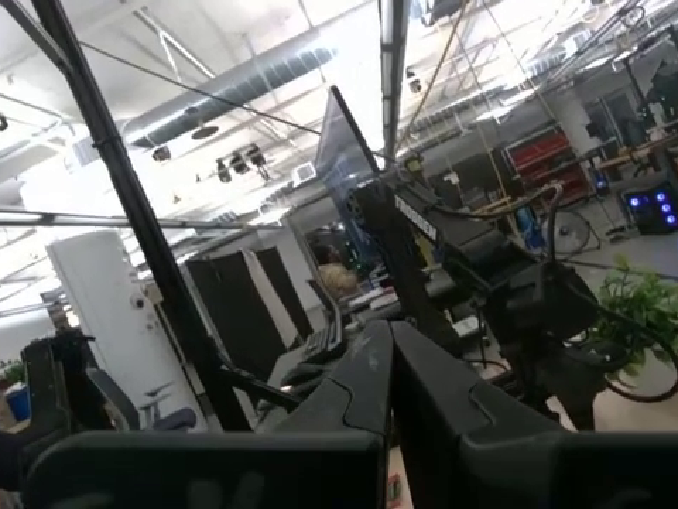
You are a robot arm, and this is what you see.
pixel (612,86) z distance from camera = 4.12 m
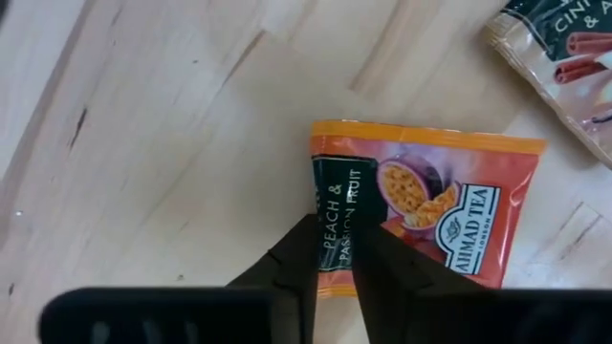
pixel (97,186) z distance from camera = 0.09 m
